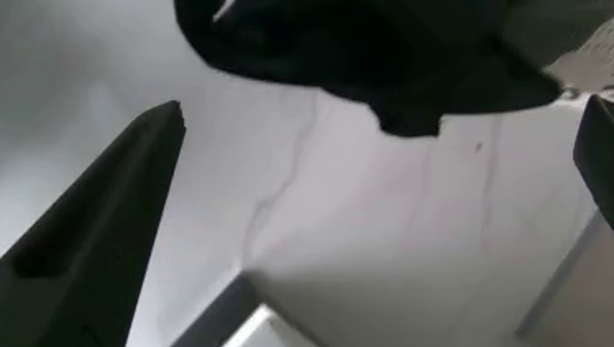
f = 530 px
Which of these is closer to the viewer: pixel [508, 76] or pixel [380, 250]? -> pixel [508, 76]
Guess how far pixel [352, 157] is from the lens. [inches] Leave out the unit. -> 32.2
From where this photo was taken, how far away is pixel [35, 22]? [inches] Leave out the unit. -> 23.7
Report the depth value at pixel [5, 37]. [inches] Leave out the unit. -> 23.4
